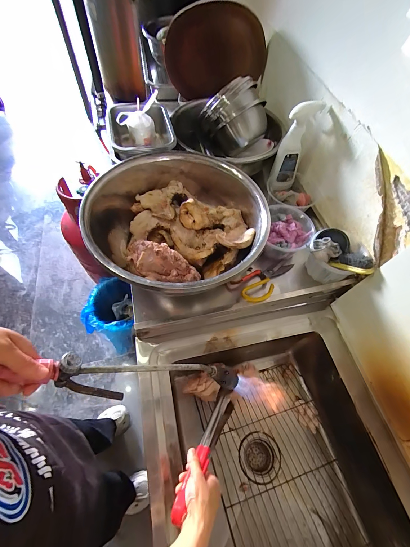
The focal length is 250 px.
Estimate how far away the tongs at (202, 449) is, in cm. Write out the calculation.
Edge pixels: (230, 390), (173, 525)
Actual size ≈ 30.1 cm
Size in the image = sqrt((230 - 173)^2 + (525 - 390)^2) = 147 px
Distance from the camera = focal length * actual size / size in the image = 250 * 30.1 / 147 = 51.2 cm
